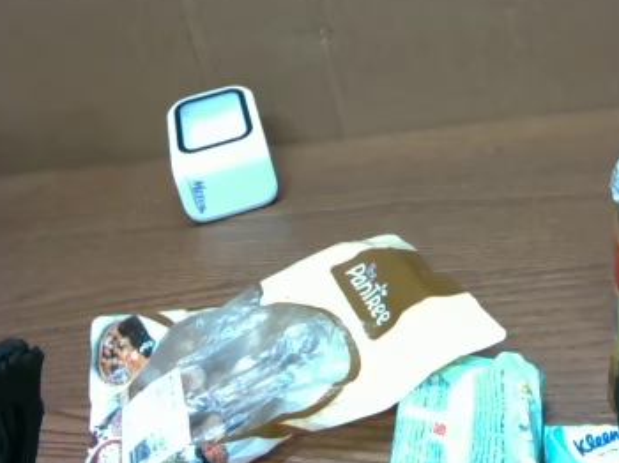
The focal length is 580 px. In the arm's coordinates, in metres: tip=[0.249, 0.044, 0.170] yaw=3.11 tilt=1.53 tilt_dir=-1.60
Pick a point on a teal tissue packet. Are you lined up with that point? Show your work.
Teal tissue packet: pixel (467, 417)
Spot straight below the gripper: below the image
Gap right in the image ≈ 0.025 m
Gap up in the image ≈ 0.113 m
Image right, in the arm's axes = (cos(yaw), sin(yaw)) = (cos(3.11), sin(3.11)) = (-1.000, 0.032)
Image up, in the arm's axes = (-sin(yaw), cos(yaw)) = (-0.032, -1.000)
Move = gap right × image right + gap up × image up = 0.025 × (-1.000, 0.032) + 0.113 × (-0.032, -1.000) = (-0.029, -0.112) m
New position = tip + move = (0.249, 0.044) + (-0.029, -0.112) = (0.220, -0.068) m
Distance to move = √((-0.029)² + (-0.112)²) = 0.116 m
Lined up (within 0.02 m)? 0.116 ≥ 0.02, so no
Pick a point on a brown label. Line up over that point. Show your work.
Brown label: pixel (386, 280)
Spot straight below the gripper: below the image
Gap right in the image ≈ -0.005 m
Gap up in the image ≈ 0.209 m
Image right, in the arm's axes = (cos(yaw), sin(yaw)) = (cos(3.11), sin(3.11)) = (-1.000, 0.032)
Image up, in the arm's axes = (-sin(yaw), cos(yaw)) = (-0.032, -1.000)
Move = gap right × image right + gap up × image up = -0.005 × (-1.000, 0.032) + 0.209 × (-0.032, -1.000) = (-0.002, -0.209) m
New position = tip + move = (0.249, 0.044) + (-0.002, -0.209) = (0.247, -0.165) m
Distance to move = √((-0.002)² + (-0.209)²) = 0.209 m
Lined up before moving (within 0.02 m)? 0.209 ≥ 0.02, so no
